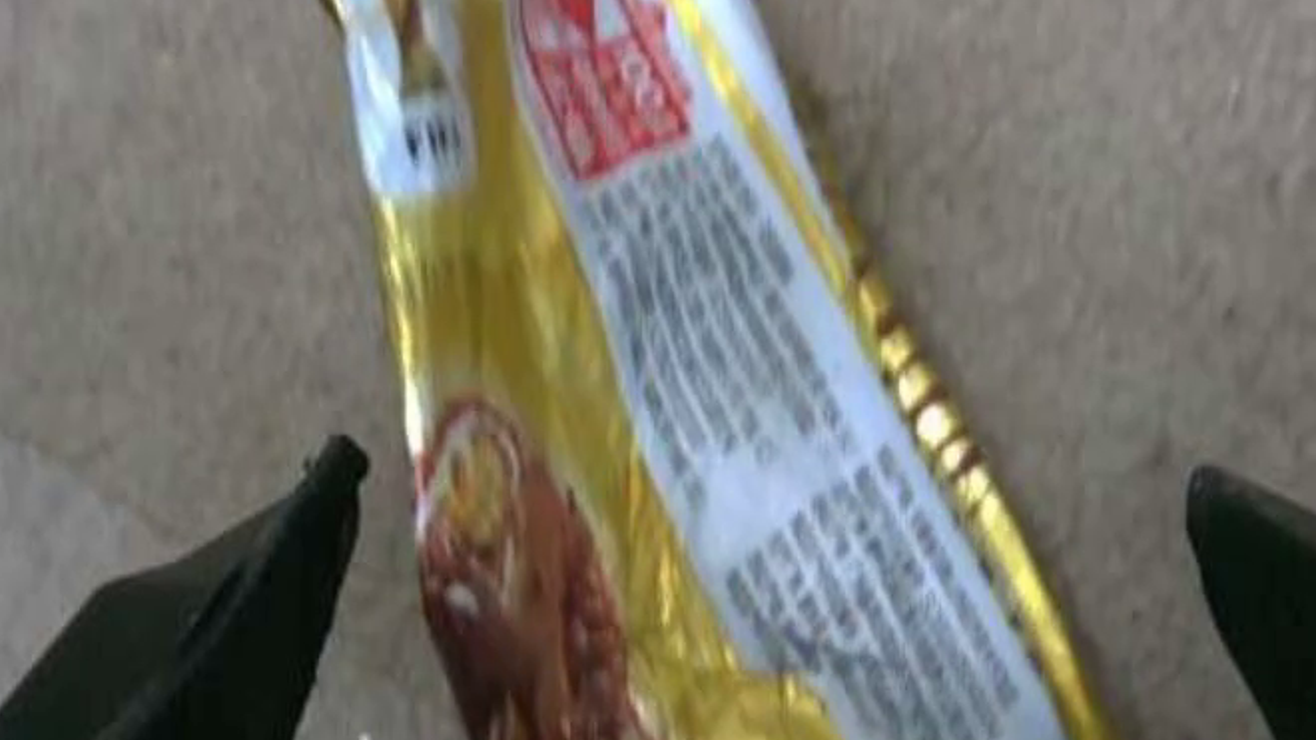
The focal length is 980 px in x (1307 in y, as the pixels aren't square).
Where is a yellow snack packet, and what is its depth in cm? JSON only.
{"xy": [724, 595], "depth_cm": 12.3}
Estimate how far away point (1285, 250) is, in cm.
12.2
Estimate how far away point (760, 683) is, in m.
0.120
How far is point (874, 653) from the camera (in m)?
0.118
